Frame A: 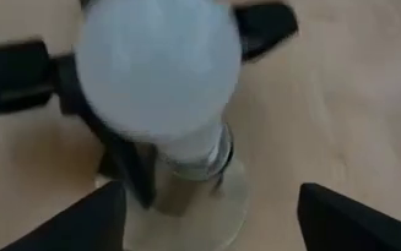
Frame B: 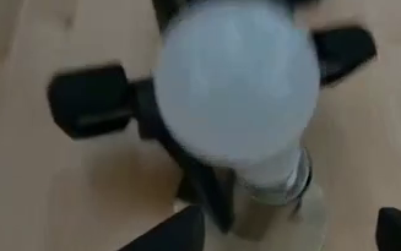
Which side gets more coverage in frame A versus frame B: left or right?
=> Right.
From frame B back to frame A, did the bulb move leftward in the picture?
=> Yes.
